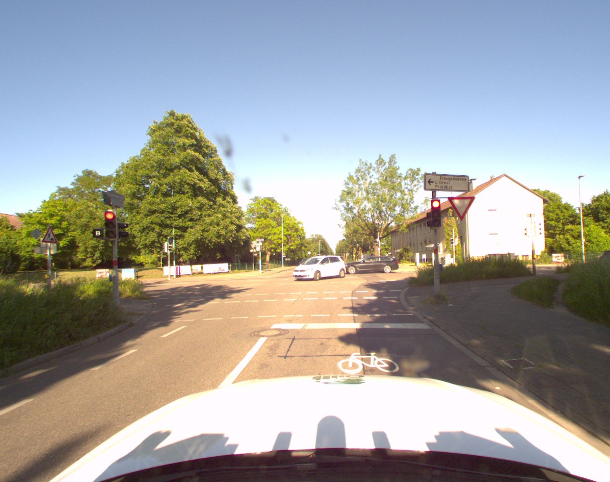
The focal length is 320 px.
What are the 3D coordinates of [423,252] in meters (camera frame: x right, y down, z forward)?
(19.42, 1.87, 50.27)

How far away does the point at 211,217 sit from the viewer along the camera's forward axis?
97.3 feet

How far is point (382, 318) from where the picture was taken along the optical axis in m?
7.43

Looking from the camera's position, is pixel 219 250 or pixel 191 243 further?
pixel 219 250

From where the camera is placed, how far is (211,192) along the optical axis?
3651 cm

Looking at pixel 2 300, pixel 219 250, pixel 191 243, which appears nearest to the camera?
pixel 2 300

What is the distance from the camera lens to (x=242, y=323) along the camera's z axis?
7.56 metres

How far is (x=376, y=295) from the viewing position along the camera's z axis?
11.6 meters

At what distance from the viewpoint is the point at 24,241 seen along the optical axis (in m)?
33.3

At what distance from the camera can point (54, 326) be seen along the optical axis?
617 cm

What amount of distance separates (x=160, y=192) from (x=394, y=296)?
2654 cm

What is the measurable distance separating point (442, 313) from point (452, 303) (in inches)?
48.0

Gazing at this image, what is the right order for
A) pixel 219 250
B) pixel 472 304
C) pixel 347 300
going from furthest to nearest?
pixel 219 250, pixel 347 300, pixel 472 304

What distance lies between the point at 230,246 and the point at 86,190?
28.5 meters

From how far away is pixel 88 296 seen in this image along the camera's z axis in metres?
7.82

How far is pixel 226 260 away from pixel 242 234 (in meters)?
9.00

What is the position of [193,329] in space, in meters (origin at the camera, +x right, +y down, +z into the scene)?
(-2.41, 1.94, 7.23)

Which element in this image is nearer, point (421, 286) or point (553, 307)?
point (553, 307)

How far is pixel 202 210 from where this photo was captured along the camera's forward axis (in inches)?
1265

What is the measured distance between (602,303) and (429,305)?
3.88 m

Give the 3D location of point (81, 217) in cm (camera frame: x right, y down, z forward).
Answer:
(-1951, -195, 3016)

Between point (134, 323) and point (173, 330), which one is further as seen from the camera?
point (134, 323)

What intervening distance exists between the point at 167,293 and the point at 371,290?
976 centimetres
